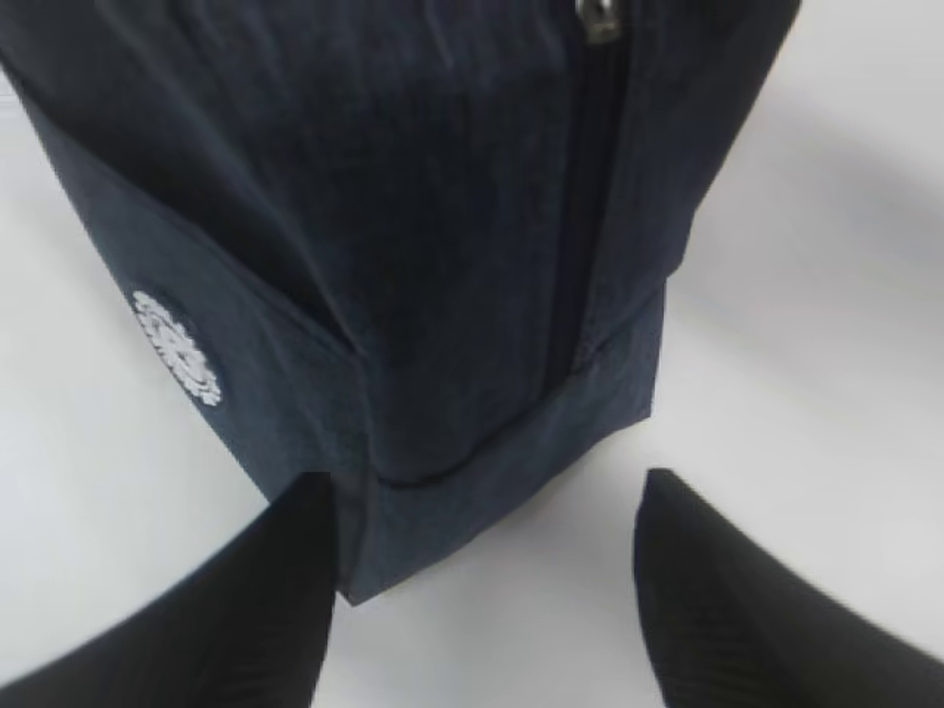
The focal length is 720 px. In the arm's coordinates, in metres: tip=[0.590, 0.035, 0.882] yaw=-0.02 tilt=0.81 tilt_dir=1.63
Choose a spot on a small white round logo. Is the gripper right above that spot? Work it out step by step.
Small white round logo: at (188, 372)
Where the gripper would land: (504, 575)
Error right in the picture: about -0.061 m
Error up in the picture: about 0.032 m
Picture right, in the arm's axes = (cos(yaw), sin(yaw)) = (cos(-0.02), sin(-0.02)) = (1.000, -0.020)
Picture up, in the arm's axes = (-sin(yaw), cos(yaw)) = (0.020, 1.000)
Move = error right * picture right + error up * picture up = -0.061 * (1.000, -0.020) + 0.032 * (0.020, 1.000) = (-0.060, 0.033) m
Goal = tip + move = (0.590, 0.035) + (-0.060, 0.033) = (0.530, 0.068) m
Distance to move = sqrt((-0.060)^2 + 0.033^2) = 0.068 m
Lined up (within 0.02 m)? 0.068 >= 0.02, so no
